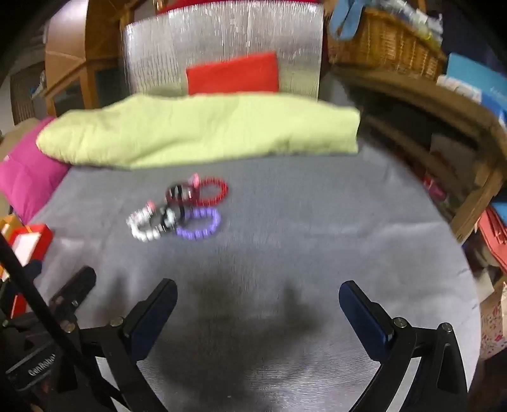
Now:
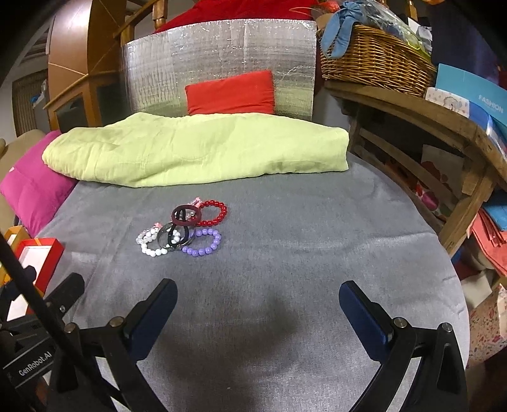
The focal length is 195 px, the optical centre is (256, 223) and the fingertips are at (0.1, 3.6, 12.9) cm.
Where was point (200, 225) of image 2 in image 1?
[198, 205]
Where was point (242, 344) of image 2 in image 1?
[246, 344]
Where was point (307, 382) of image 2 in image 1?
[322, 389]
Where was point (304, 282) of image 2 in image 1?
[317, 270]
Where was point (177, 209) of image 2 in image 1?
[172, 186]
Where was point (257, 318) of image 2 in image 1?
[263, 313]
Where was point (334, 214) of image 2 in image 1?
[346, 197]
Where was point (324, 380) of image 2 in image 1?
[342, 386]
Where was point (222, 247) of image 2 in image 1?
[222, 230]
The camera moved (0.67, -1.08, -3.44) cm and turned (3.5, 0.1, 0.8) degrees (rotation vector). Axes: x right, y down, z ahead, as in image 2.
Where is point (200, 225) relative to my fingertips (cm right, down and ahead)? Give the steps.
In image 1: (198, 205)
Lens distortion: small
Without the rotation = (198, 205) rotated by (-3.5, -0.1, -0.8) degrees = (198, 218)
Parallax in y = 218 - 225 = -7 px, too small to triangulate
Depth by eye ≈ 30.3 cm
Right of the camera ≈ -9.0 cm
Down from the camera ≈ 0.4 cm
Offset = (right, down, depth) - fingertips = (-9.0, 0.4, 30.3) - (0.1, 3.6, 12.9) = (-9.1, -3.2, 17.4) cm
Between the fingers? no
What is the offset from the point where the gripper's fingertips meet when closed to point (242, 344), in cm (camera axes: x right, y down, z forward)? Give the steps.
In image 1: (246, 344)
Lens distortion: too large to triangulate
Depth by eye ≈ 17.2 cm
Right of the camera ≈ -1.4 cm
Down from the camera ≈ 12.4 cm
Offset = (right, down, depth) - fingertips = (-1.4, 12.4, 17.2) - (0.1, 3.6, 12.9) = (-1.5, 8.8, 4.3) cm
Between the fingers? no
